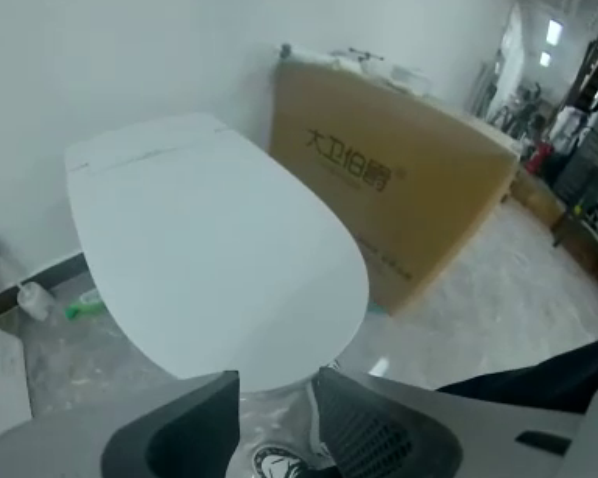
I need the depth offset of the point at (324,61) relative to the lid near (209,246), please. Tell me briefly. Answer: by 46.6 cm
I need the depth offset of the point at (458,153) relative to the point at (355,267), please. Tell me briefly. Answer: by 17.5 cm
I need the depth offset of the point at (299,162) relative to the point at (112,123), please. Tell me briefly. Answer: by 38.0 cm
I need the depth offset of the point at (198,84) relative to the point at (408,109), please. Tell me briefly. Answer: by 9.0 cm
